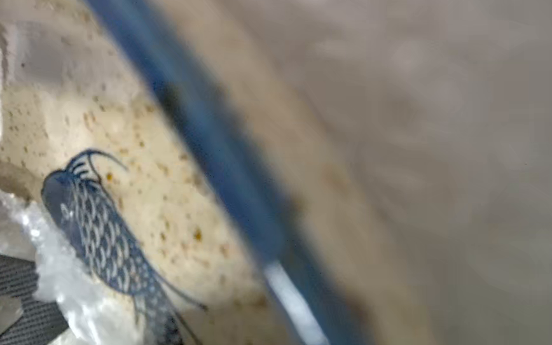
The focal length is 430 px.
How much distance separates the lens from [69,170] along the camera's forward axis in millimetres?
99

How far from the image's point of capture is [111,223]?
0.094m

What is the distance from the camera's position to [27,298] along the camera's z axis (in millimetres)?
103

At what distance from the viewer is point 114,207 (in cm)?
9.1

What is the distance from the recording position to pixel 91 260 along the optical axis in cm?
10.2

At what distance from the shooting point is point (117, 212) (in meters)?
0.091

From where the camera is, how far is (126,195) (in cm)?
8.8

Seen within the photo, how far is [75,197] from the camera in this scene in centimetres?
9.9

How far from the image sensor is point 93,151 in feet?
0.295
